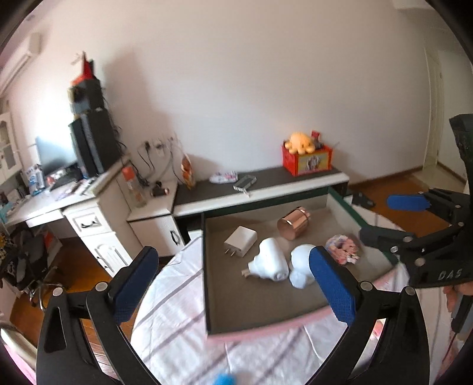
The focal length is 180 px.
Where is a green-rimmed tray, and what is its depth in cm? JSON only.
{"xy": [266, 308], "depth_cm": 21.7}
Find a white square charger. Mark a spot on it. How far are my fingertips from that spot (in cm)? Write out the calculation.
Where the fingertips would meet: at (231, 242), depth ≈ 13.1 cm
White square charger: at (241, 240), depth ≈ 31.1 cm
Ahead = object depth − fingertip depth = 31.1 − 13.1 = 18.0 cm
Right of the fingertips ≈ 1.6 cm
Down from the fingertips ≈ 4.6 cm
Straight-line distance = √(ahead² + right² + down²) = √(18.0² + 1.6² + 4.6²) = 18.6 cm
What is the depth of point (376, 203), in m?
1.34
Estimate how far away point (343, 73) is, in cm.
103.3
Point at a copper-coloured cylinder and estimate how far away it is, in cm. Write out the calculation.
Location: (293, 227)
Edge pixels: (287, 213), (301, 233)
Apparent size = √((301 − 287)² + (233 − 213)²) = 24 px
Real size ≈ 4.3 cm
Depth = focal length × real size ÷ apparent size = 180 × 4.3 ÷ 24 = 32.2 cm
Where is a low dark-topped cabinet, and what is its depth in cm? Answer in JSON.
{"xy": [266, 184], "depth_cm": 113.5}
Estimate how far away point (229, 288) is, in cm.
25.2
